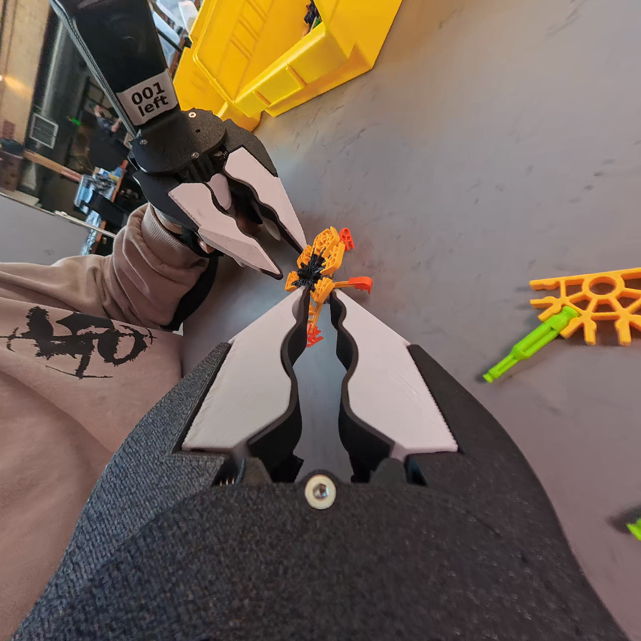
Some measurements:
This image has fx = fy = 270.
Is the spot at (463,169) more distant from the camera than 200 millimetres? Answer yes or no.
No
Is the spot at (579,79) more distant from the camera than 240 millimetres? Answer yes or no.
No
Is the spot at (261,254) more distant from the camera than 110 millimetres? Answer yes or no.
Yes
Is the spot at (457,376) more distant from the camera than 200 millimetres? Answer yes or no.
No
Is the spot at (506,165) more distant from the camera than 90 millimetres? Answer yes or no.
Yes
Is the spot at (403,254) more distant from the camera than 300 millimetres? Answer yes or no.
No
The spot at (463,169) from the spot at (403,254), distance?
52 millimetres
